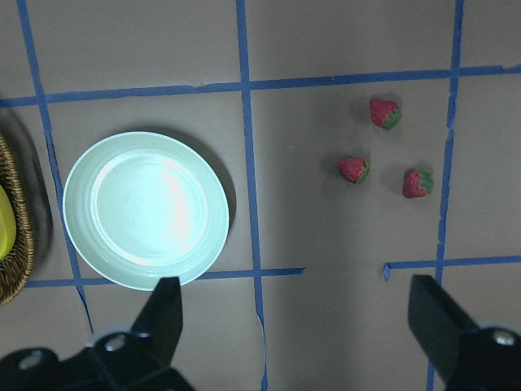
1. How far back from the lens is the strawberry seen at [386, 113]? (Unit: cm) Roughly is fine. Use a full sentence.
The strawberry seen at [386, 113] sits 42cm from the camera.
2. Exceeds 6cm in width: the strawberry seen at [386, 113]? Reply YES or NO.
NO
